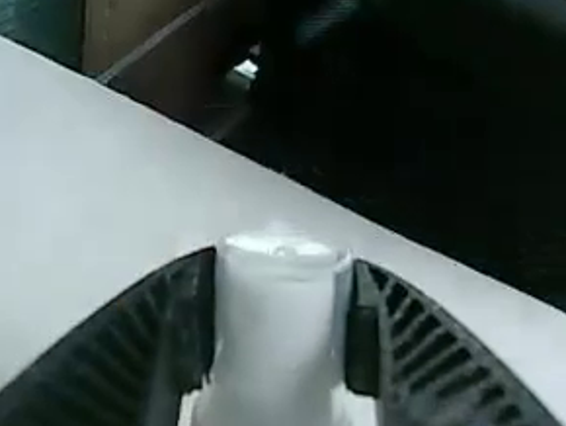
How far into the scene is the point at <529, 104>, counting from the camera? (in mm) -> 665 mm
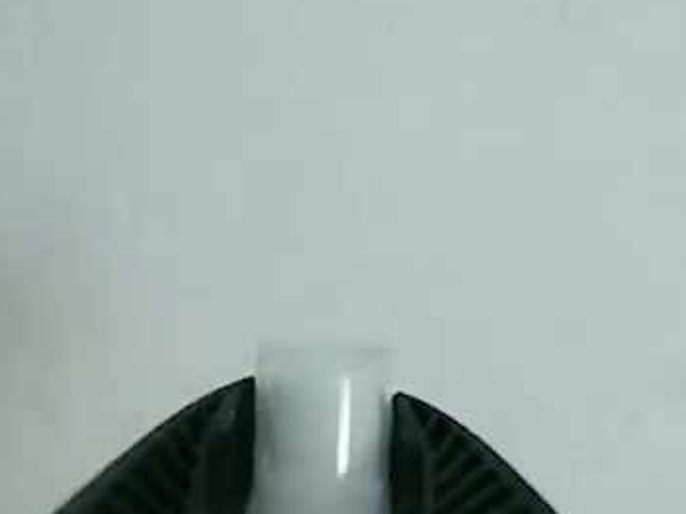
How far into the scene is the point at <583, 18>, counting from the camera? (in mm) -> 280 mm
